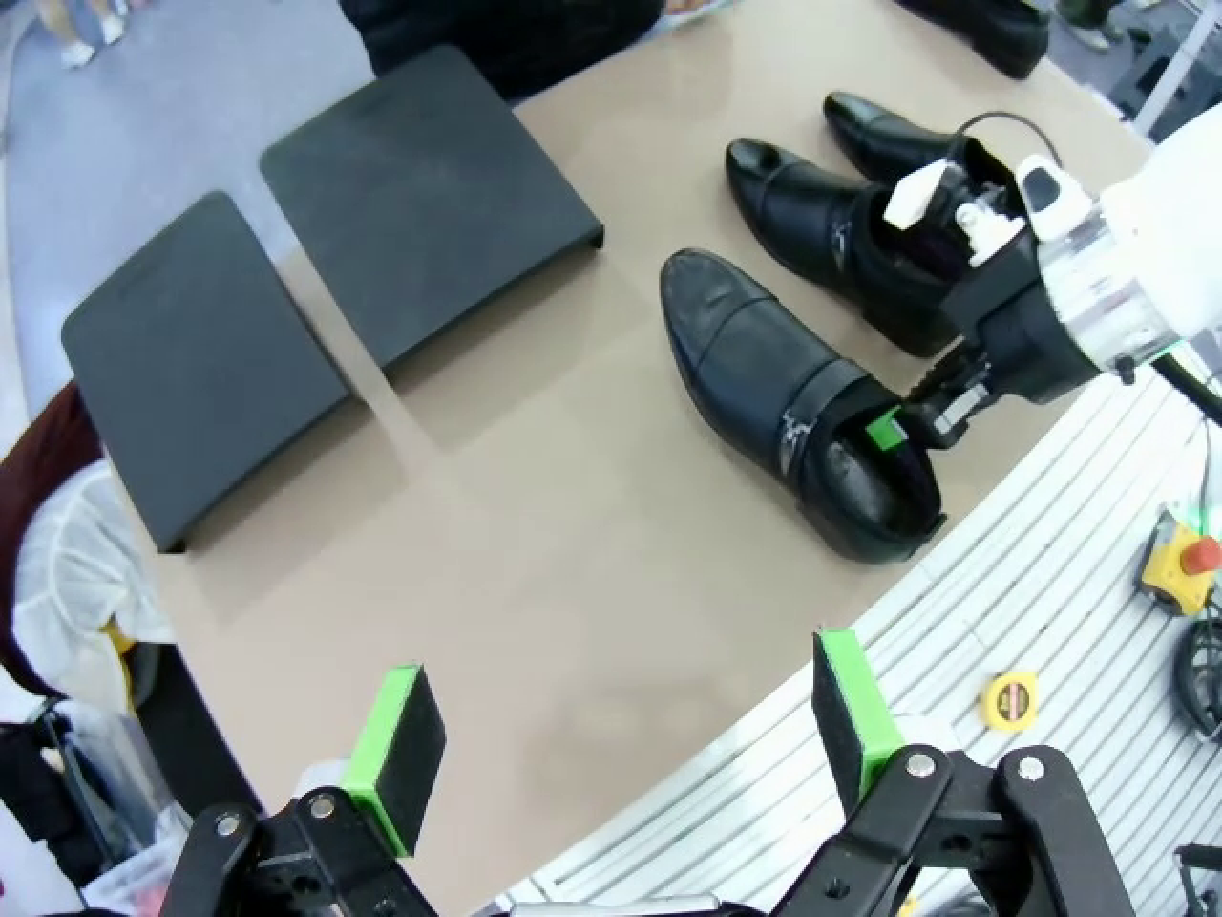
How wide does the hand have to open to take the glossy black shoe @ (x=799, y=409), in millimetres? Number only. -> 96
